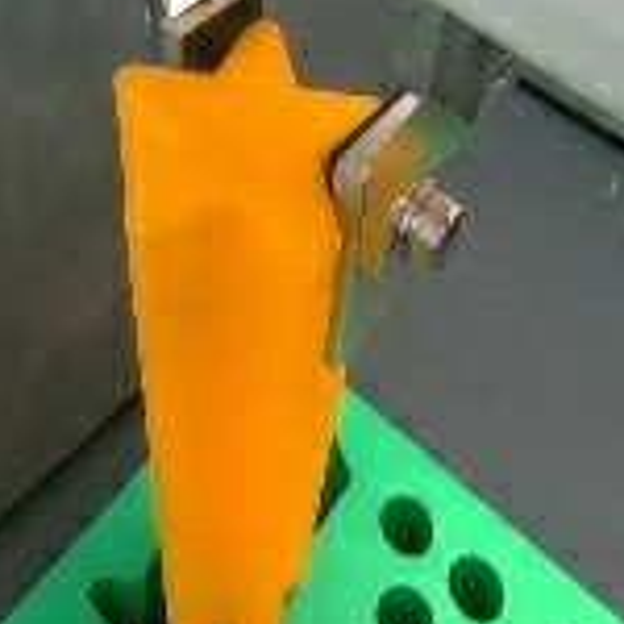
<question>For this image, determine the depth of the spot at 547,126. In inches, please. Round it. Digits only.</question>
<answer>22</answer>
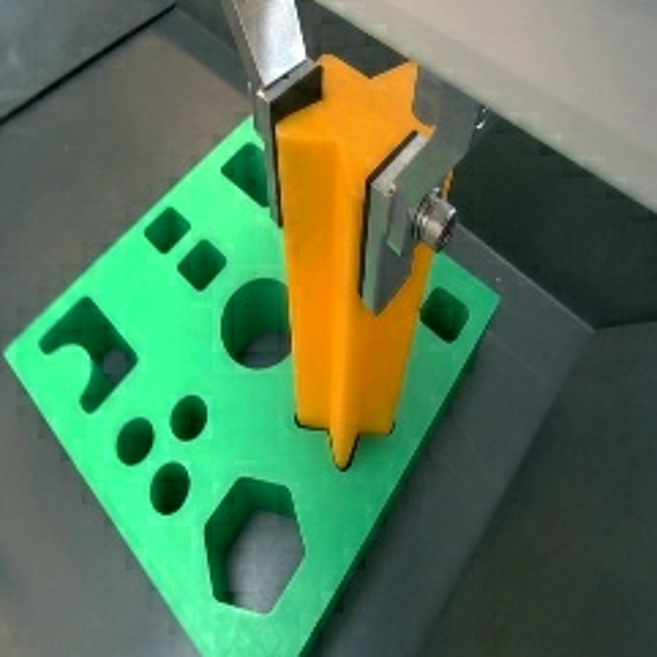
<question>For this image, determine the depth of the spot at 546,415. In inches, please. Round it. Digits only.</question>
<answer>12</answer>
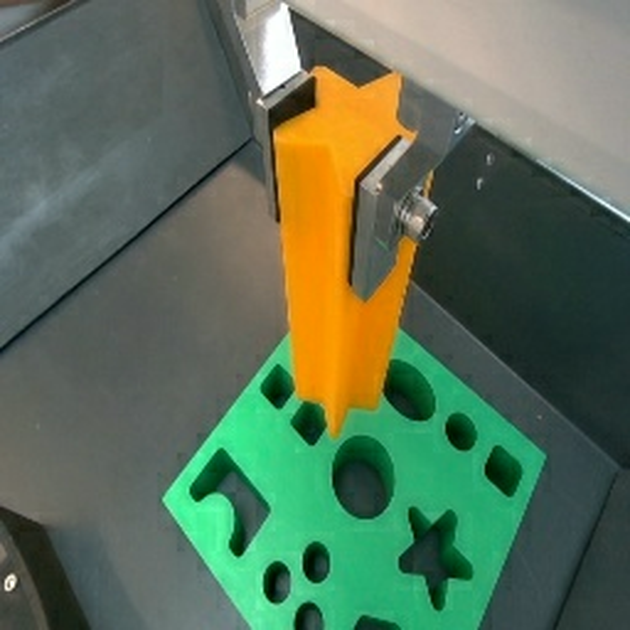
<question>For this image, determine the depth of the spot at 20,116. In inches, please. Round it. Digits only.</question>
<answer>16</answer>
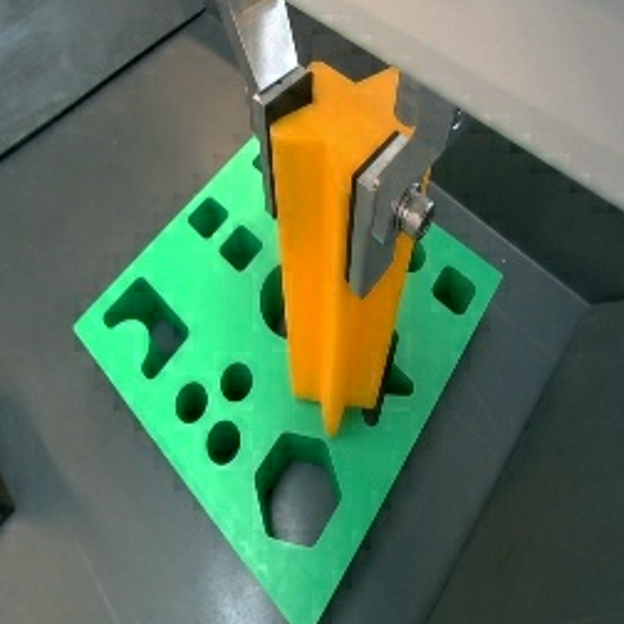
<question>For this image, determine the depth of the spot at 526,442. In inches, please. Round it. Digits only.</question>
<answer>11</answer>
